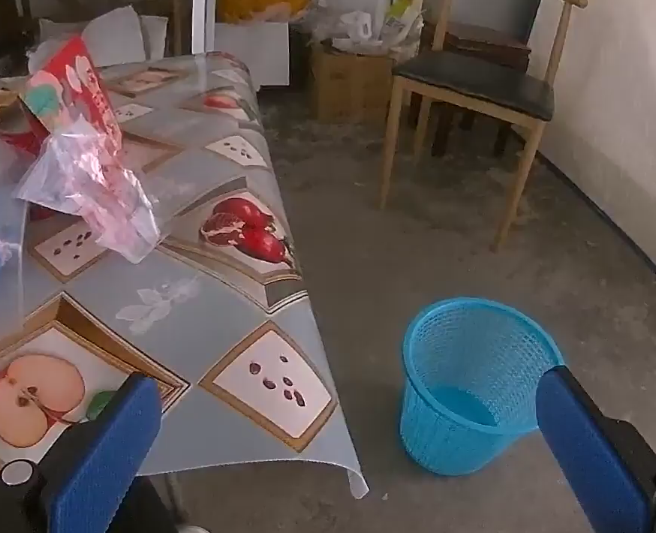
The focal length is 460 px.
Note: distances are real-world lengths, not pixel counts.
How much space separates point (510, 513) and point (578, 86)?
148.7 centimetres

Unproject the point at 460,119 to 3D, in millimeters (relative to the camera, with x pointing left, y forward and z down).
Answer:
(-549, 1799, -608)

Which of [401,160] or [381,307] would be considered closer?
[381,307]

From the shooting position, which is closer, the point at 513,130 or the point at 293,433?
the point at 293,433

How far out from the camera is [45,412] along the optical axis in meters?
0.218

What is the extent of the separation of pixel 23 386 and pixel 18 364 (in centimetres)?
1.9

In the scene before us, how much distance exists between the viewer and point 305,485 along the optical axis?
0.676 m

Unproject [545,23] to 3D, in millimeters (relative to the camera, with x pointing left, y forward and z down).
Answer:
(-898, 1574, -1003)

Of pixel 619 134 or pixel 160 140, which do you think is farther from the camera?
pixel 619 134

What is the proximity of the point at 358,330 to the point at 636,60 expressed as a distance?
1.262 m

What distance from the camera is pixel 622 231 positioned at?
131.5cm

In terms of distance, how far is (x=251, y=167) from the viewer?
0.454 metres

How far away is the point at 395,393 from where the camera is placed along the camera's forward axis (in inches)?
32.54

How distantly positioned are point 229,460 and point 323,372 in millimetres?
93

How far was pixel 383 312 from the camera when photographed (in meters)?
0.989

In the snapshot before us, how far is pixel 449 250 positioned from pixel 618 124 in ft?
2.601

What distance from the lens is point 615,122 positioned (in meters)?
1.292

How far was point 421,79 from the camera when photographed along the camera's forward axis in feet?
3.320

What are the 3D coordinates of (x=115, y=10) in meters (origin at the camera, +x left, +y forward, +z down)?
(0.776, 1.350, -0.906)

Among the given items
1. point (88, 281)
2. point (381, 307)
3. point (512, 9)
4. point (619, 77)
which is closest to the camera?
point (88, 281)

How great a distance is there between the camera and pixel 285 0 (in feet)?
5.976

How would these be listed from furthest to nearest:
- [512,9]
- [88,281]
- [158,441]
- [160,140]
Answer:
[512,9] → [160,140] → [88,281] → [158,441]

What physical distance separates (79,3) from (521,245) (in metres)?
2.032
